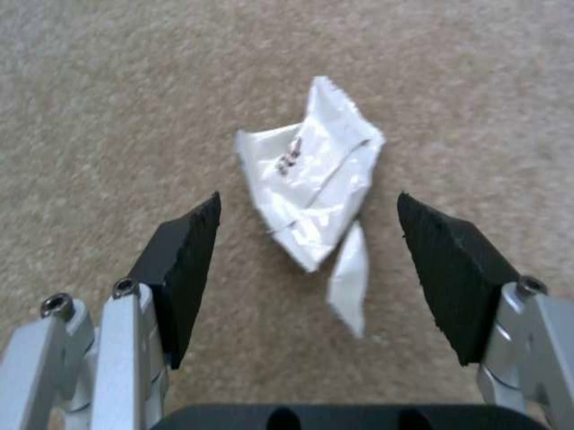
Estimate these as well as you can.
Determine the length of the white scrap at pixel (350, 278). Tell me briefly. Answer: around 4.1 cm
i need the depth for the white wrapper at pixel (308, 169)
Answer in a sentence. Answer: Its depth is about 14.1 cm.
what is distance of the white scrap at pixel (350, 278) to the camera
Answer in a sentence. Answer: The depth is 11.5 cm.
